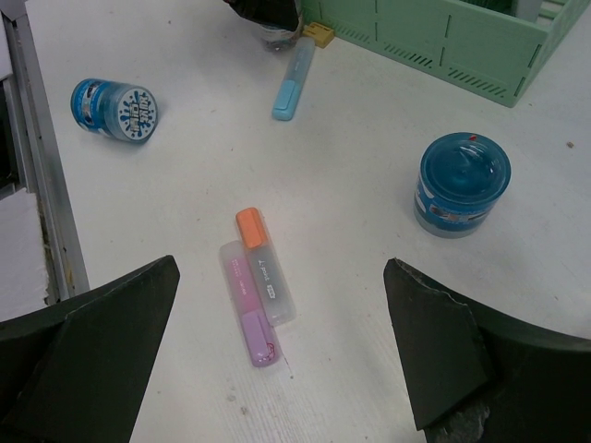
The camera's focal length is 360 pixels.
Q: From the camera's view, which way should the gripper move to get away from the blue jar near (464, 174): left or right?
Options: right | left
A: left
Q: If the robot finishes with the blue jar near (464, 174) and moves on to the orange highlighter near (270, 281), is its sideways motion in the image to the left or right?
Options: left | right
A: left
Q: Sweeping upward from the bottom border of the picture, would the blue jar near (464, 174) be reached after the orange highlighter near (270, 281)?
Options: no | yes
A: yes
